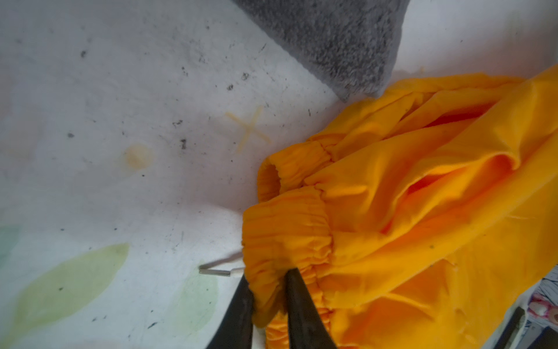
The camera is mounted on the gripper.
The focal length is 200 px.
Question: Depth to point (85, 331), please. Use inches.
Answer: around 4.1 inches

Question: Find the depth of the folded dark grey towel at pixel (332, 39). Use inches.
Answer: around 3.9 inches

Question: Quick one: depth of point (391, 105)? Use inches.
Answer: around 5.5 inches

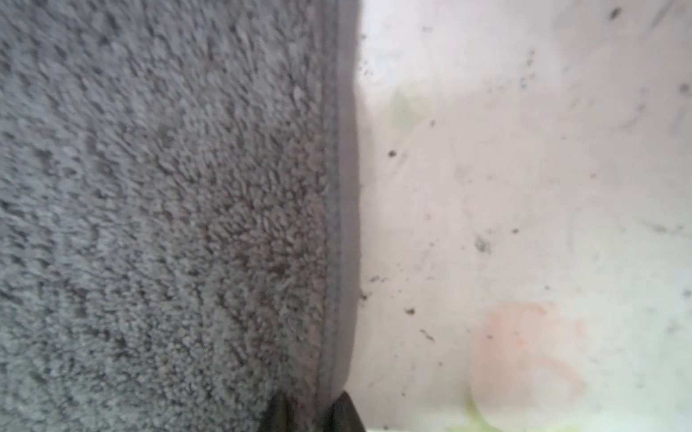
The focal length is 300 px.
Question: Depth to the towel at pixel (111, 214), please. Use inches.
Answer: around 2.8 inches

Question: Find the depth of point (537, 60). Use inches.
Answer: around 3.1 inches

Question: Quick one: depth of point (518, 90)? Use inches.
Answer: around 3.1 inches

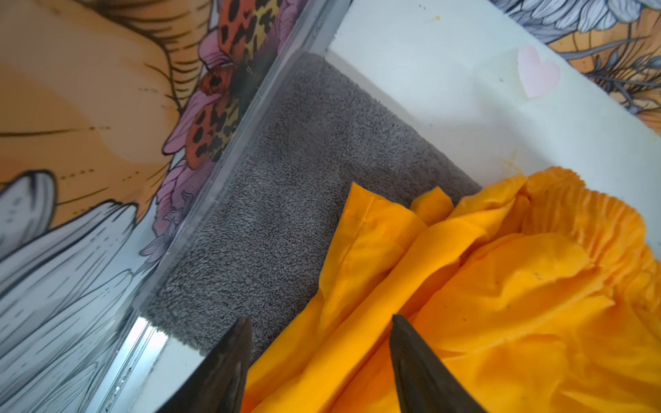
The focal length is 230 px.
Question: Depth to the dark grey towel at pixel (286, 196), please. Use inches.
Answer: around 6.4 inches

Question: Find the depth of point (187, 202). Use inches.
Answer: around 8.0 inches

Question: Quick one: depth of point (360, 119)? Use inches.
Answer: around 6.5 inches

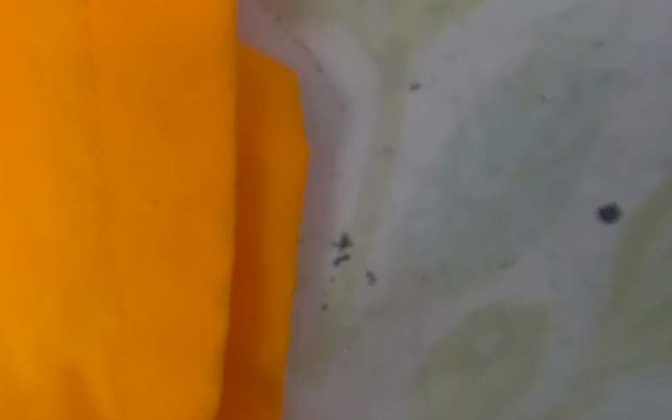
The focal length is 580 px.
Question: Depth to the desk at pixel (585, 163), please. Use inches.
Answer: around 4.1 inches

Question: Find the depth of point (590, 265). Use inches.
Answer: around 4.2 inches

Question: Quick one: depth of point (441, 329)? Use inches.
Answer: around 4.2 inches

